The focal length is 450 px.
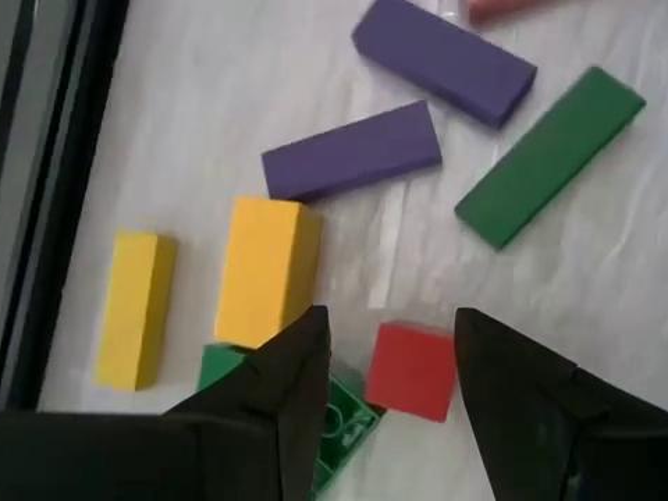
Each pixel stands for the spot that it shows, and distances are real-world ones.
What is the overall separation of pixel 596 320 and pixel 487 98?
3.86 inches

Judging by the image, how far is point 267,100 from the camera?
0.733 feet

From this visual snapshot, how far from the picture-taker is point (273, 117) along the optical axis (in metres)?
0.22

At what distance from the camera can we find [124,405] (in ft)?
0.76

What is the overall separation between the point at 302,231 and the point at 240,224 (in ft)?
0.09

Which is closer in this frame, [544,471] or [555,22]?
[544,471]

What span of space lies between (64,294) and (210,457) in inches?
9.85

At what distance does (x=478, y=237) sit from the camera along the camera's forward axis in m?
0.19

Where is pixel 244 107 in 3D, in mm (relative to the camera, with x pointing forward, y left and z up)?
(227, 45, 71)

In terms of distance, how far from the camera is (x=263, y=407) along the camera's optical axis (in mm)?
62

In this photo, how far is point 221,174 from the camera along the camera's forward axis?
227mm

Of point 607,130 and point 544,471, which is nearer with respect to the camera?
point 544,471

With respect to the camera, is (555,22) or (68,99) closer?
(555,22)

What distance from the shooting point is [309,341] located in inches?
3.37

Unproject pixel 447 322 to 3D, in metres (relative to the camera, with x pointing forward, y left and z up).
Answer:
(0.191, -0.048, -0.030)

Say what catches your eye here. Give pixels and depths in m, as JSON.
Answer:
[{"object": "red square block", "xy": [412, 369], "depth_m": 0.161}]

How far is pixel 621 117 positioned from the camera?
6.50 inches

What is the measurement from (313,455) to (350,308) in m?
0.12
